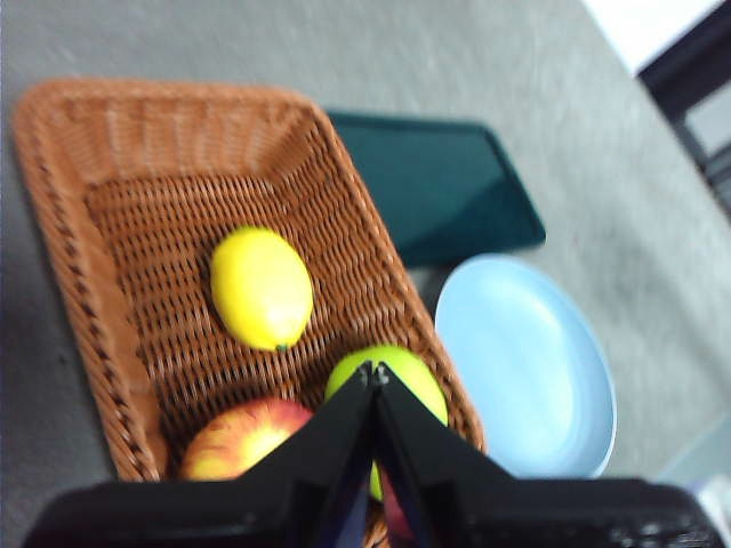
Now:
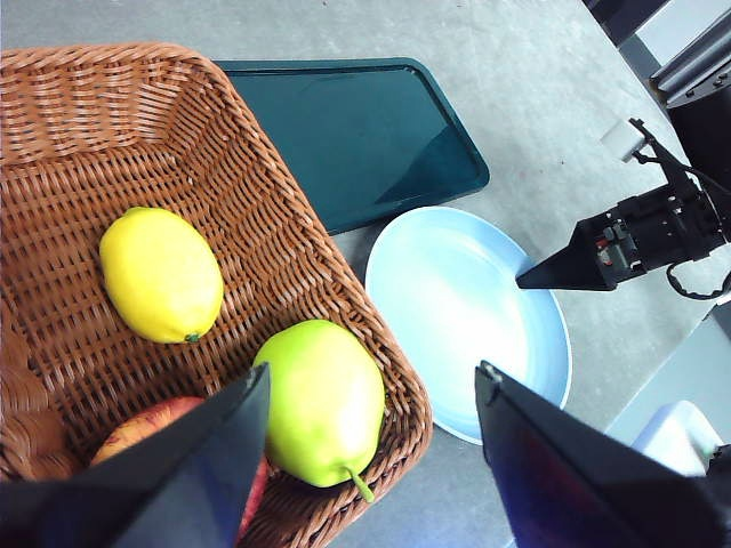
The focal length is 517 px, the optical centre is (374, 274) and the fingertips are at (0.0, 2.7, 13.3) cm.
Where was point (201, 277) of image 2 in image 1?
[297, 295]
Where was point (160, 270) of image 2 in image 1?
[265, 284]
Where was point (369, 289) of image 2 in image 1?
[437, 325]
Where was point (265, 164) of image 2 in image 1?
[356, 203]
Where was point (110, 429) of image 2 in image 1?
[200, 421]
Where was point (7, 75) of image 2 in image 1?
[156, 104]
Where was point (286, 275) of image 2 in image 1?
[361, 303]
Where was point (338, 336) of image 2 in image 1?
[411, 362]
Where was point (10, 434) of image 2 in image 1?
[132, 408]
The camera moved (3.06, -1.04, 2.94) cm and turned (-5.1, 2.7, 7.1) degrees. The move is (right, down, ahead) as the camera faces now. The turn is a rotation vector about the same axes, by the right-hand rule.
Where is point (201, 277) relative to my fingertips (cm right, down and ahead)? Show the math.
Match in image 1: (297, 295)
Lens distortion: small
Corrected for the turn = (297, 295) rotated by (5.1, -2.7, -7.1) degrees = (272, 260)
Disparity in x = 272 − 201 = 71 px
Pixels from centre = 272 − 374 = -102 px
Depth = (focal length × move right − pixels from centre × move ahead) ÷ disparity = (517 × 3.06 − (-102) × 2.94) ÷ 71 = (1582.02 − (-299.88)) ÷ 71 = 1881.9 ÷ 71 = 26.5 cm
Right of the camera = (x − centre x) × depth ÷ focal length = (201 − 374) × 26.5 ÷ 517 = -8.9 cm
Down from the camera = (y − centre y) × depth ÷ focal length = (277 − 274) × 26.5 ÷ 517 = 0.2 cm
Offset = (right, down, depth) − fingertips = (-8.9, 0.2, 26.5) − (0.0, 2.7, 13.3) = (-8.9, -2.5, 13.2) cm
Between the fingers? no
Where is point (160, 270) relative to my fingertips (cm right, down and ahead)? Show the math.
Match in image 1: (265, 284)
Lens distortion: small
Corrected for the turn = (265, 284) rotated by (5.1, -2.7, -7.1) degrees = (238, 253)
Disparity in x = 238 − 160 = 78 px
Pixels from centre = 238 − 374 = -136 px
Depth = (focal length × move right − pixels from centre × move ahead) ÷ disparity = (517 × 3.06 − (-136) × 2.94) ÷ 78 = (1582.02 − (-399.84)) ÷ 78 = 1981.86 ÷ 78 = 25.4 cm
Right of the camera = (x − centre x) × depth ÷ focal length = (160 − 374) × 25.4 ÷ 517 = -10.5 cm
Down from the camera = (y − centre y) × depth ÷ focal length = (270 − 274) × 25.4 ÷ 517 = -0.2 cm
Offset = (right, down, depth) − fingertips = (-10.5, -0.2, 25.4) − (0.0, 2.7, 13.3) = (-10.5, -2.9, 12.1) cm
Between the fingers? no
